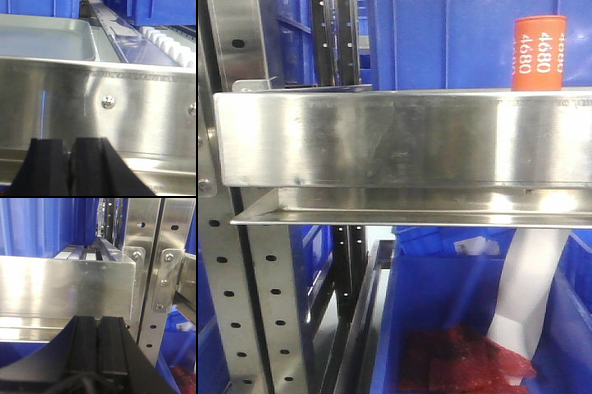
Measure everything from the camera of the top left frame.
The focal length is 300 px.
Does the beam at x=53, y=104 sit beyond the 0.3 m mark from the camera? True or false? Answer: False.
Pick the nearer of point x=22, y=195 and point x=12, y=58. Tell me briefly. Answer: Point x=22, y=195 is in front.
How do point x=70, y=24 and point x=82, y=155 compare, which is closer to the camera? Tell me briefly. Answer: Point x=82, y=155 is nearer.
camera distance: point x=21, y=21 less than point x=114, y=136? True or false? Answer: False.
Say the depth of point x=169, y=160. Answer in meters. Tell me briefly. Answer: 0.224 m.
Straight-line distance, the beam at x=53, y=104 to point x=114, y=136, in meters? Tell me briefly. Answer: roughly 0.047 m
